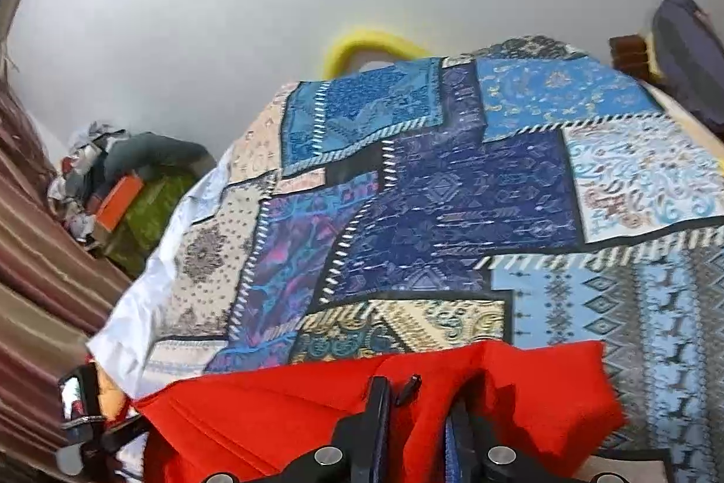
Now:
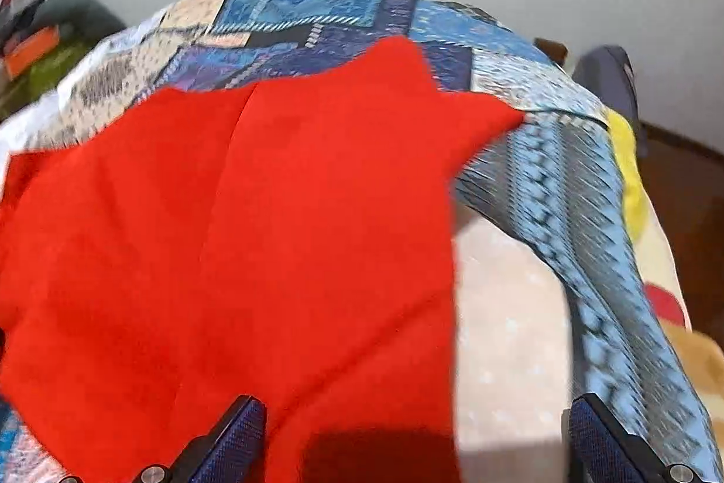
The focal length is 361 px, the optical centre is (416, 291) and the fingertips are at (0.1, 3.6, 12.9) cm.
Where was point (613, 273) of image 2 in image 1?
out of view
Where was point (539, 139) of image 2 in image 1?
[670, 289]
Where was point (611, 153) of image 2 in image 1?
out of view
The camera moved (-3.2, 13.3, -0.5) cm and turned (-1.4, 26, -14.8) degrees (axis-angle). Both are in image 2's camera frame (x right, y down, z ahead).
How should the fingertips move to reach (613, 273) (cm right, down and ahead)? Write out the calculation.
In image 1: out of view, so can't triangulate
Depth by eye ≈ 19.8 cm
Right of the camera ≈ 12.1 cm
Down from the camera ≈ -1.1 cm
From the fingertips = (right, down, depth) - fingertips = (12.1, -1.1, 19.8) - (0.1, 3.6, 12.9) = (12.0, -4.7, 6.9) cm
Between the fingers? no
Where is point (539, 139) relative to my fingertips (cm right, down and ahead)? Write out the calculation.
In image 1: (670, 289)
Lens distortion: too large to triangulate
Depth by eye ≈ 23.9 cm
Right of the camera ≈ 9.1 cm
Down from the camera ≈ -11.2 cm
From the fingertips = (right, down, depth) - fingertips = (9.1, -11.2, 23.9) - (0.1, 3.6, 12.9) = (9.0, -14.8, 11.0) cm
Between the fingers? no
